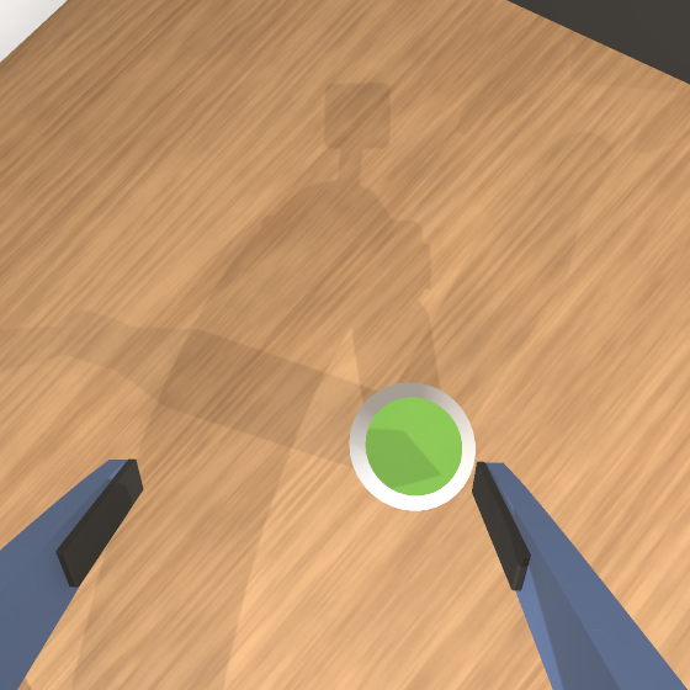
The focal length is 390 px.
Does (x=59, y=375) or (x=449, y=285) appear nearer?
(x=449, y=285)

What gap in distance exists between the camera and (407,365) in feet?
0.904

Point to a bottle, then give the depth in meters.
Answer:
(412, 446), 0.121 meters

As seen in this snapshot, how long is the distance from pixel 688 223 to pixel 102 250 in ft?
1.499

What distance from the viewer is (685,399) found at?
0.801ft

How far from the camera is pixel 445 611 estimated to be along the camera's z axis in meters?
0.236

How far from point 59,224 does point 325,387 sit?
293 millimetres

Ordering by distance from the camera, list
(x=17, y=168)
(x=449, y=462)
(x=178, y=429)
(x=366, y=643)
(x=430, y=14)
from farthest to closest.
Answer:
1. (x=17, y=168)
2. (x=430, y=14)
3. (x=178, y=429)
4. (x=366, y=643)
5. (x=449, y=462)

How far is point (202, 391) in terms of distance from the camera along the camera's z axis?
0.294 metres

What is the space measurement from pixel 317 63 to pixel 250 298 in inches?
9.10

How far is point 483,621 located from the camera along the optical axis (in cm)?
23.2

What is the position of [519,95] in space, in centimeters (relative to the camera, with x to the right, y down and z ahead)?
(14.2, -20.3, 31.4)

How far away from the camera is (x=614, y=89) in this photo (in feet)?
0.995

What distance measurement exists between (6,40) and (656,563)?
73.1 centimetres

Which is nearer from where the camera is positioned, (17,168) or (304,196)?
(304,196)

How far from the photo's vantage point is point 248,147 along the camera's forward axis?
343mm

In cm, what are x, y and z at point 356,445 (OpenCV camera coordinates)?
(0.5, 4.1, 15.8)

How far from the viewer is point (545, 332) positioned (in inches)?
10.50
